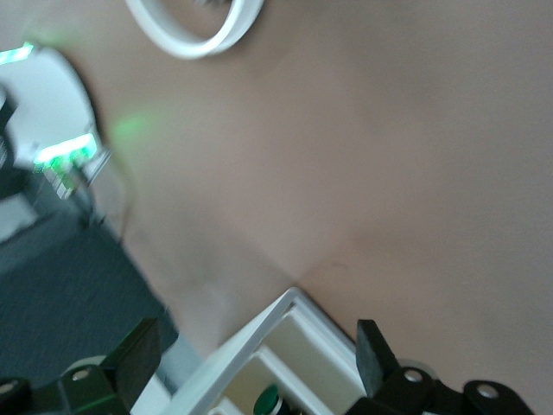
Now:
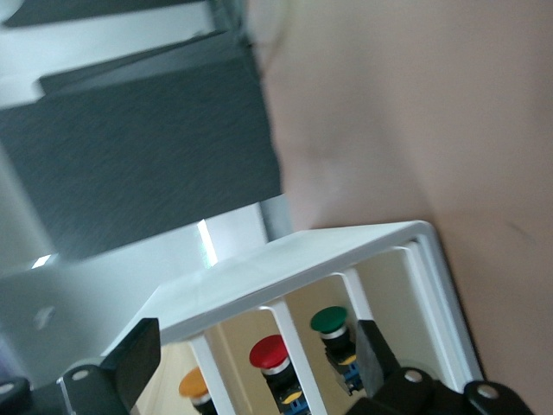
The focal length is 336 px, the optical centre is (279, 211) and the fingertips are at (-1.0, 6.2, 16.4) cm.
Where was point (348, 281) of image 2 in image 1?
[264, 355]
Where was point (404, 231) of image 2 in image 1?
[283, 301]
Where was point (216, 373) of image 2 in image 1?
out of view
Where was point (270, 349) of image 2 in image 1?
out of view
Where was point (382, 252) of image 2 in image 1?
[277, 324]
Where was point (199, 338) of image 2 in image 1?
out of view
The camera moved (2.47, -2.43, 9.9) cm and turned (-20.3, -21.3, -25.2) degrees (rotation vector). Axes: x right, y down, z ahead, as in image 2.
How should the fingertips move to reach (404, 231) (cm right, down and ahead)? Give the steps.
Same point in image 1: (283, 301)
Lens distortion: small
Corrected for the turn = (283, 301) rotated by (20.3, 21.3, 25.2) degrees = (395, 205)
Disparity in y = 205 - 231 = -26 px
Pixels from centre = 205 - 211 = -6 px
Depth = (focal length * move down - pixels from centre * move ahead) / disparity = (336 * (-2.43) - (-6) * 9.9) / (-26) = (-816.48 - (-59.4)) / (-26) = -757.08 / (-26) = 29.1 cm
Right of the camera = (x - centre x) * depth / focal length = (404 - 279) * 29.1 / 336 = 10.8 cm
Down from the camera = (y - centre y) * depth / focal length = (231 - 211) * 29.1 / 336 = 1.7 cm
From the fingertips = (right, down, depth) - fingertips = (10.8, 1.7, 29.1) - (-1.0, 6.2, 16.4) = (11.8, -4.5, 12.7) cm
Is that point where the fingertips would close? no
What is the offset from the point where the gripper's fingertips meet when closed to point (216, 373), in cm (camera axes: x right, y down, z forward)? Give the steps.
Same point in image 1: out of view, so can't triangulate
Estimated depth: about 25.3 cm
Right of the camera: about -4.8 cm
Down from the camera: about 12.4 cm
From the fingertips = (right, down, depth) - fingertips = (-4.8, 12.4, 25.3) - (-1.0, 6.2, 16.4) = (-3.8, 6.2, 8.9) cm
Is that point where the fingertips would close? no
